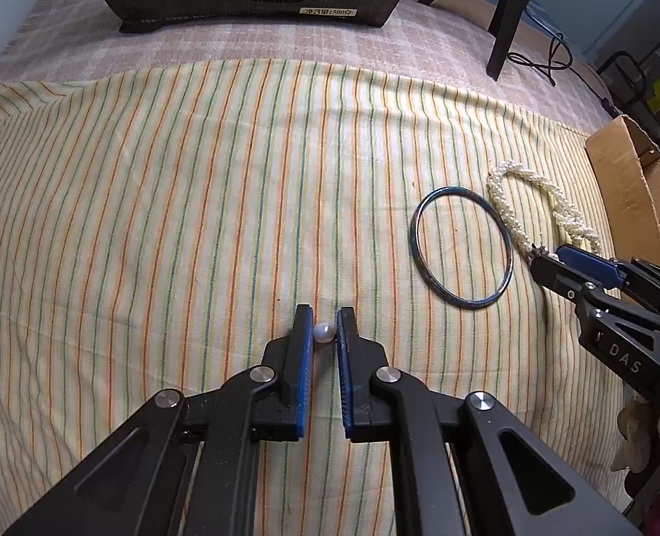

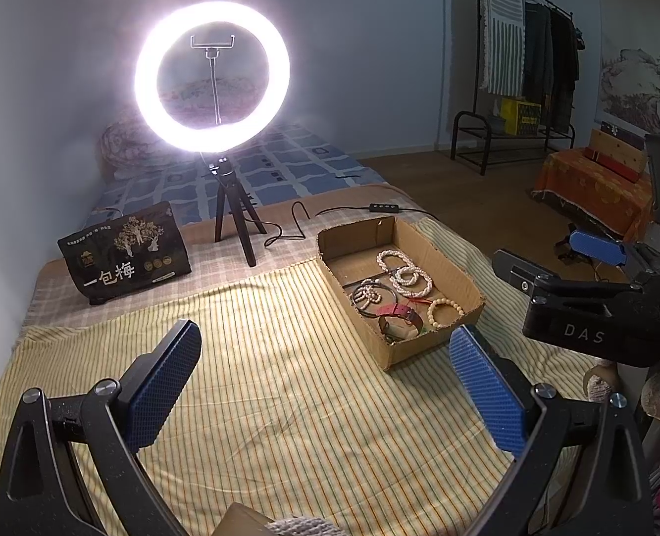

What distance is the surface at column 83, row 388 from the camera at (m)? 0.318 m
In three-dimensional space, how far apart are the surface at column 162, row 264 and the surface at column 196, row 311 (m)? 0.125 m
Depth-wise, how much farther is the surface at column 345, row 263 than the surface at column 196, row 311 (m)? 0.085 m
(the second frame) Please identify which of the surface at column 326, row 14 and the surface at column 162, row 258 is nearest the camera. the surface at column 162, row 258
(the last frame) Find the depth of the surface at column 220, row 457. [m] 0.285 m
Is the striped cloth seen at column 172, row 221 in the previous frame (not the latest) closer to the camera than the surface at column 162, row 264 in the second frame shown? yep
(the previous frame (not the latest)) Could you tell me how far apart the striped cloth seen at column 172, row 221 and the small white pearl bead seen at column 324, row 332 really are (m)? 0.085 m
